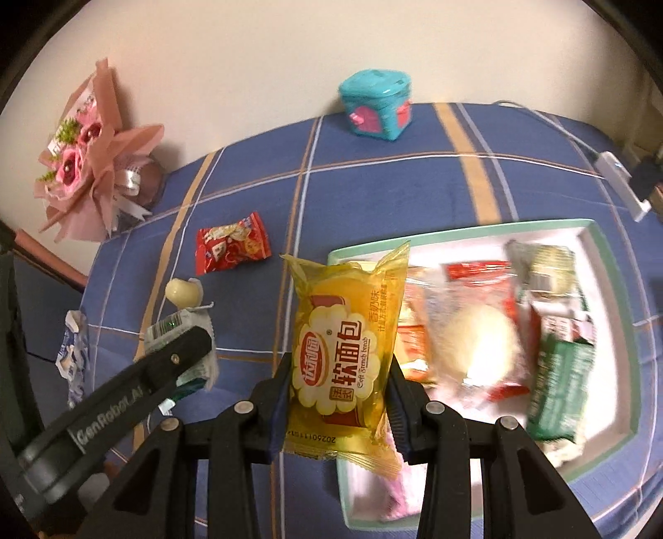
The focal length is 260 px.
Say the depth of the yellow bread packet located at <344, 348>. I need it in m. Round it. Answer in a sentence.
As far as I can tell, the yellow bread packet located at <344, 348> is 0.09 m from the camera.

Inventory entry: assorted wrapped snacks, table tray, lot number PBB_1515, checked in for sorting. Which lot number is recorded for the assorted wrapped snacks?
PBB_1515

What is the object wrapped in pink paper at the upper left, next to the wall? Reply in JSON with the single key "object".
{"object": "bouquet of flowers"}

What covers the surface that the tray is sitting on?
A blue striped cloth

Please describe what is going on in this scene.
A black gripper is holding a yellow snack packet above a table covered with a blue striped cloth. A white tray with a green rim holds several other packaged snacks on the right, and a few more small items lie on the cloth to the left. A pink-wrapped bouquet and a small teal container sit near the wall at the back.

